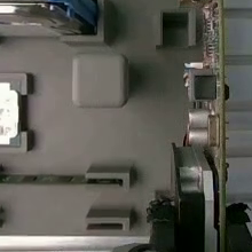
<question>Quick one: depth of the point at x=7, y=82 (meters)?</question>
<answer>about 0.372 m</answer>
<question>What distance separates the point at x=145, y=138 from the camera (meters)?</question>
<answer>about 0.384 m</answer>
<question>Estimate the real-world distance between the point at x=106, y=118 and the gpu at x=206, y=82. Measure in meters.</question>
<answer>about 0.242 m</answer>
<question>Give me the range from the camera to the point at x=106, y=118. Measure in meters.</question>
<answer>about 0.384 m</answer>
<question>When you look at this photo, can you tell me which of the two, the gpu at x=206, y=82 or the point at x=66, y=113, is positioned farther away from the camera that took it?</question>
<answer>the point at x=66, y=113</answer>
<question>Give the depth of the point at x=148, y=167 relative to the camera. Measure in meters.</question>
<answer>about 0.386 m</answer>
